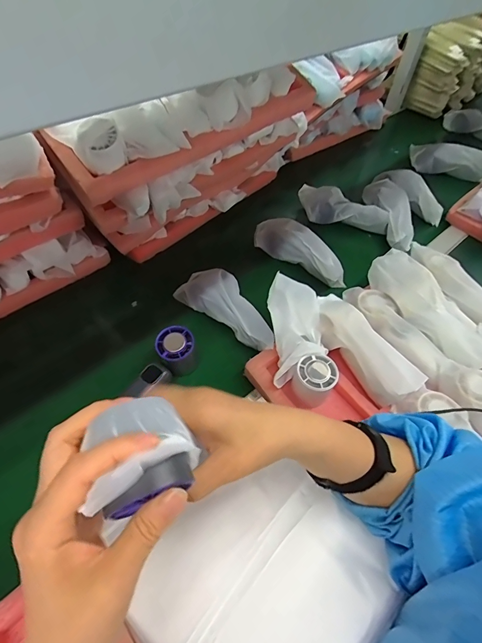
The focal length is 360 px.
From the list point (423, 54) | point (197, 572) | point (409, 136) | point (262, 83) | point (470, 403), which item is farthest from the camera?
point (409, 136)

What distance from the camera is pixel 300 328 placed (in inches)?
20.17

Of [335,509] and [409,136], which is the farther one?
[409,136]

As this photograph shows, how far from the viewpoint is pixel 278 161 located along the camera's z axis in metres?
0.85

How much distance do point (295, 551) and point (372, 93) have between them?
41.51 inches

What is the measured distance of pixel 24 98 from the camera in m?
0.81

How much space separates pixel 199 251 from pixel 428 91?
88.0cm

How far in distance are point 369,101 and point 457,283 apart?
2.177 feet

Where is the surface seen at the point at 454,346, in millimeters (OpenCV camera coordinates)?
(292, 34, 494)

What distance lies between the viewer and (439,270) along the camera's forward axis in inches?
23.20

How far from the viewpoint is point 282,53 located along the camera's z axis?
1.19m

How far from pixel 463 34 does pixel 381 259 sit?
1071mm

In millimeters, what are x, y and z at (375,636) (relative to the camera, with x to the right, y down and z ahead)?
(119, 279, 321)

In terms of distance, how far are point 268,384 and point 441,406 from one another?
21.4 cm

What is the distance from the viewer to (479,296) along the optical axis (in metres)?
0.56

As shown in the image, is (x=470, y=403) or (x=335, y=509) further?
(x=470, y=403)

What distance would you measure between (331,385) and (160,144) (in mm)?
404

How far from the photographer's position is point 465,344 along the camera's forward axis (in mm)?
492

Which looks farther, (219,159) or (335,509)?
(219,159)

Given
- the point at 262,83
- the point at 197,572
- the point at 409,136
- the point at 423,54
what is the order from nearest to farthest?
the point at 197,572 < the point at 262,83 < the point at 423,54 < the point at 409,136

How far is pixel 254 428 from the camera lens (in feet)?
0.90

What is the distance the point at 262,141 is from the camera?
0.67 metres

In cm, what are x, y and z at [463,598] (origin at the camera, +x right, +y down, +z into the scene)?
(14.8, 18.5, 24.1)
